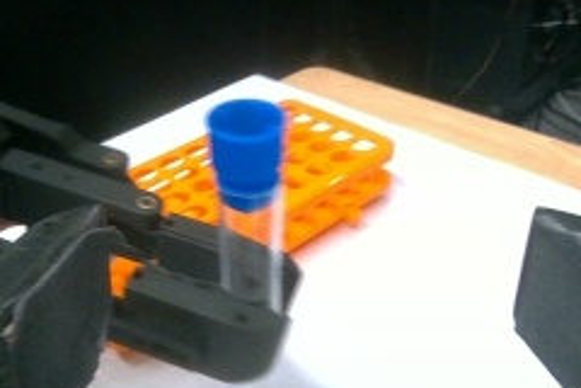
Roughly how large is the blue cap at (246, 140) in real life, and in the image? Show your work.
Physical size ≈ 2.2 cm
Opposite edges: (246, 100), (246, 209)
Apparent size = 209 - 100 = 109 px
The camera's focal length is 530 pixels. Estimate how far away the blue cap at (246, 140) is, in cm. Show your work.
Depth = focal length × physical size / apparent size = 530 × 2.2 / 109 = 10.7 cm
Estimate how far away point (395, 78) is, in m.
1.61
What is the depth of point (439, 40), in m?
1.48
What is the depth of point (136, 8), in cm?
120.2
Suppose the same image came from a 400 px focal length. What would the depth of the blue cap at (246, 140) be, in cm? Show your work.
Depth = focal length × physical size / apparent size = 400 × 2.2 / 109 = 8.1 cm
